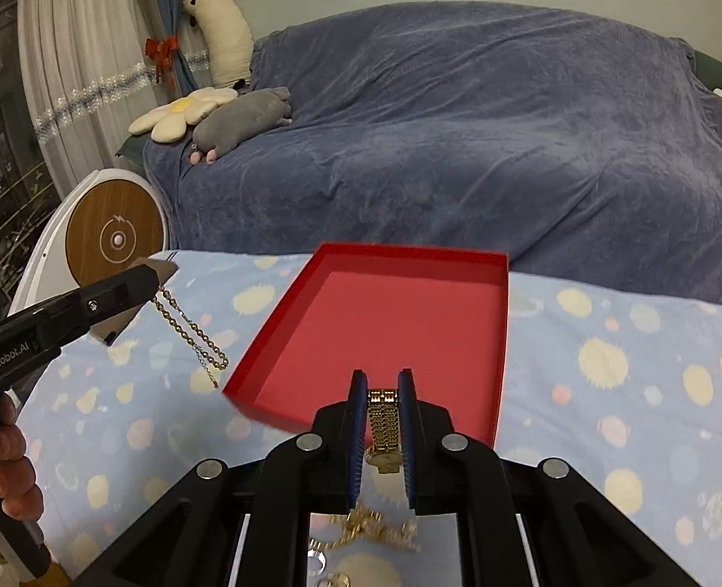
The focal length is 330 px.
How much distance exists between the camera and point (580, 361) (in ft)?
0.93

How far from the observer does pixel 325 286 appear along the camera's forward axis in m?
0.44

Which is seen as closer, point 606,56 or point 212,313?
point 212,313

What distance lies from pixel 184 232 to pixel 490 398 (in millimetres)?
1281

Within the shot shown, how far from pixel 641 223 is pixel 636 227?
0.02m

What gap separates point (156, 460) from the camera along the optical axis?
0.28m

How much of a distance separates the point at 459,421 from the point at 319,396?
13.9cm

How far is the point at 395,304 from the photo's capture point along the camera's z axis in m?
0.39

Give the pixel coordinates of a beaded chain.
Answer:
(193, 331)

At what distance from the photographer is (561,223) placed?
2.211 ft

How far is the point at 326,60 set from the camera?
1182 mm

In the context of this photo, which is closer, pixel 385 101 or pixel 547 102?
pixel 547 102

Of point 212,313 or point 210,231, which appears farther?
point 210,231

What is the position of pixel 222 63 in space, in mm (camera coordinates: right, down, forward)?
(-791, -1259, 1375)

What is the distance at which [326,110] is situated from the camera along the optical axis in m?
1.16

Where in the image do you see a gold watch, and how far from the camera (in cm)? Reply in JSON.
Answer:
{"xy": [386, 427], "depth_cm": 12.1}

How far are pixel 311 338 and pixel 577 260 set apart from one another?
68.0cm

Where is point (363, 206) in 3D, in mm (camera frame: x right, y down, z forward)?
(4, -235, 867)

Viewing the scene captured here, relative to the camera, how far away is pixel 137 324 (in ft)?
1.50

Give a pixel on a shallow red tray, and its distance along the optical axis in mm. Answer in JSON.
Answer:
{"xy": [295, 298], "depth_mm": 390}
